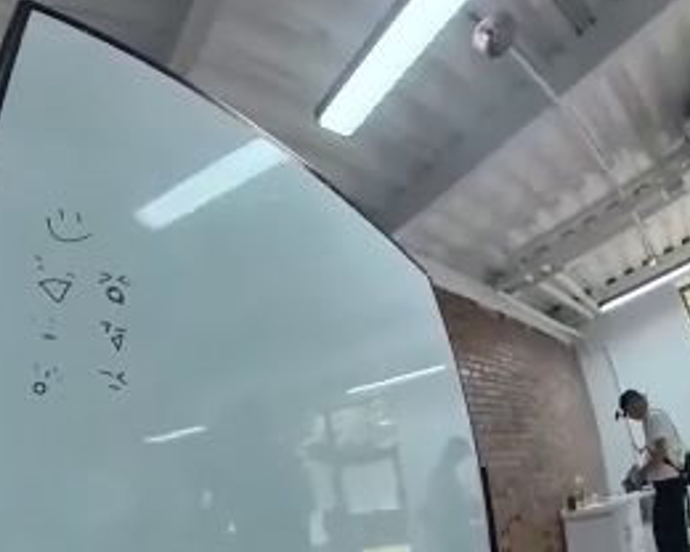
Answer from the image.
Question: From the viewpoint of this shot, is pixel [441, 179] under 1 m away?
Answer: No

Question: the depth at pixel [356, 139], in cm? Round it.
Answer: The range from the camera to pixel [356, 139] is 209 cm.

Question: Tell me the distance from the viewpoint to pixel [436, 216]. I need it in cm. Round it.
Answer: Pixel [436, 216] lies at roughly 266 cm from the camera.

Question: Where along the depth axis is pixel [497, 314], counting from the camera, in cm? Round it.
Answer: The estimated depth of pixel [497, 314] from the camera is 303 cm.

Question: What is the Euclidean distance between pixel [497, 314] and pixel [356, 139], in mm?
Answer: Straight-line distance, pixel [497, 314] to pixel [356, 139]: 1614 mm.

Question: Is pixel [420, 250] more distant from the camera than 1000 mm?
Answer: Yes

